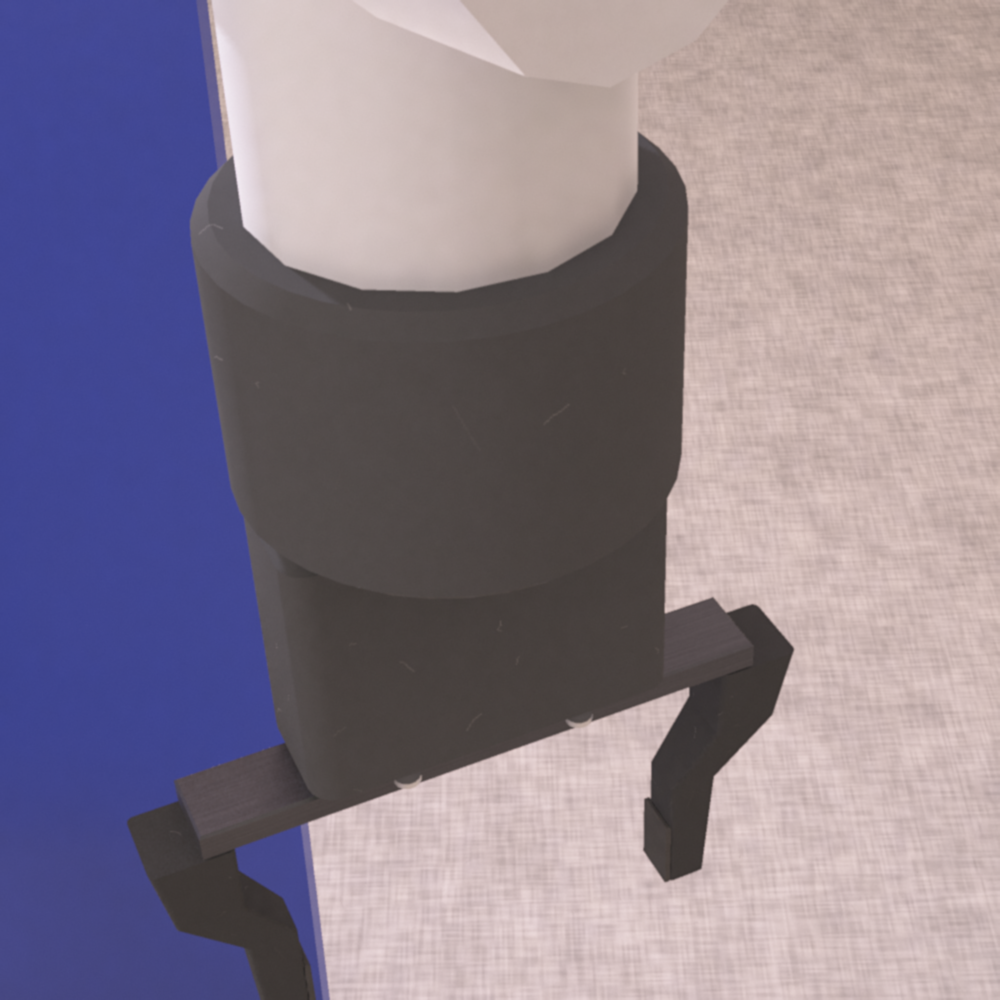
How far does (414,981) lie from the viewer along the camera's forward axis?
1767mm

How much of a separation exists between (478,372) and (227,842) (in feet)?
0.378

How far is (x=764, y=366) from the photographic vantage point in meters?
2.540

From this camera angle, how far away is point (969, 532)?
226.1 centimetres

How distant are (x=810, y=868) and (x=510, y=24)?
5.679 ft

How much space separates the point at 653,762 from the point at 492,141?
0.577ft

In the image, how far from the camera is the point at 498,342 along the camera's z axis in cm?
25.3

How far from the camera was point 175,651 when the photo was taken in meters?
0.716

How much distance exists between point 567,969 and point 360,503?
1.569m

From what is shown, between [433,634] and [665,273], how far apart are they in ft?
0.259

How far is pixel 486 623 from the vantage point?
1.039ft

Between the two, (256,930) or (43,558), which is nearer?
(256,930)

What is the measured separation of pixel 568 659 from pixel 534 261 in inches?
3.76

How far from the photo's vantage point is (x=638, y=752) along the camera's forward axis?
78.35 inches

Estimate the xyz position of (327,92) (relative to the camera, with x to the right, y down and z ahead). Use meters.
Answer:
(-0.022, -0.052, 0.240)

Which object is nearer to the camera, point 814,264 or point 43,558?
point 43,558

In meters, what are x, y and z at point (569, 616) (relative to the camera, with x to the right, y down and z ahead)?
(0.012, 0.020, 0.324)

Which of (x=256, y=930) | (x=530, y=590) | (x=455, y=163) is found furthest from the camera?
(x=256, y=930)

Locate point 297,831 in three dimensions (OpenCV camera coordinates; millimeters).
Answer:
(-84, 138, 781)

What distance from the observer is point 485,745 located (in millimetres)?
334

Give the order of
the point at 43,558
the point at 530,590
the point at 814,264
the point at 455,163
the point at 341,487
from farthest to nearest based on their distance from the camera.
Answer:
1. the point at 814,264
2. the point at 43,558
3. the point at 530,590
4. the point at 341,487
5. the point at 455,163

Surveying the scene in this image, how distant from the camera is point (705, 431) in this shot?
2.428 m

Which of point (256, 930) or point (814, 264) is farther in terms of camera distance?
point (814, 264)
